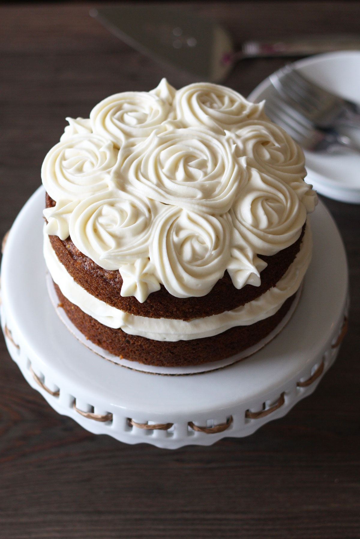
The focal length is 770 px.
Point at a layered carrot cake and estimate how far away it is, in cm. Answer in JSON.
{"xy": [175, 223], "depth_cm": 42.0}
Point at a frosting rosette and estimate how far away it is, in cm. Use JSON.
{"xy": [184, 169], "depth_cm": 43.5}
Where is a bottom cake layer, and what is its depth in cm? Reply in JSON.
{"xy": [172, 348], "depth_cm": 45.2}
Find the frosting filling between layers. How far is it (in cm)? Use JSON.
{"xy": [182, 326], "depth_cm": 43.6}
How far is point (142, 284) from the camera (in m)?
0.407
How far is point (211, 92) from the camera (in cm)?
48.2
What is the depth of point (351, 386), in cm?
54.5
